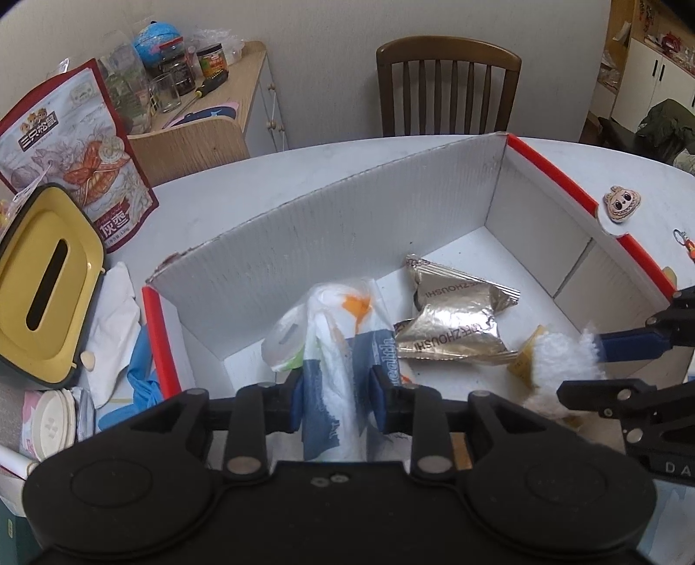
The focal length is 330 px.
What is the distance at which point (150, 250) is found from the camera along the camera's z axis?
1.098 ft

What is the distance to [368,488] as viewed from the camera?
0.054 meters

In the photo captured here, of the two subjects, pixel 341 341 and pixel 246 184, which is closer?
pixel 341 341

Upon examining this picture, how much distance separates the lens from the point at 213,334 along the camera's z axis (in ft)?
0.726

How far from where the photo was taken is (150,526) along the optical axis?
3.7cm

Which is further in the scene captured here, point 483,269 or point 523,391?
point 483,269

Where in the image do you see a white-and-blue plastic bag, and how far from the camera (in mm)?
[334, 347], 142 mm

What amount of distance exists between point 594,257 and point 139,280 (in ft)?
1.414

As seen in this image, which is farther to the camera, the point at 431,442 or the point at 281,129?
the point at 281,129

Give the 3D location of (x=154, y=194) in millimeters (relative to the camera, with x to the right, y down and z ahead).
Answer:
(-267, -148, 394)

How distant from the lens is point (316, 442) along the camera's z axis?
0.393 ft

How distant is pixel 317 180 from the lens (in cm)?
36.4

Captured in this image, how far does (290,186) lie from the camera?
1.192ft

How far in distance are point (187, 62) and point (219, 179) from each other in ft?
1.484

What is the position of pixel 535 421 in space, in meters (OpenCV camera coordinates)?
(0.054, 0.034, 0.073)

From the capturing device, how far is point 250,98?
483 mm

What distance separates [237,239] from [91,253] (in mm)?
249

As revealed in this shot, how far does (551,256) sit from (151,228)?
0.439 meters
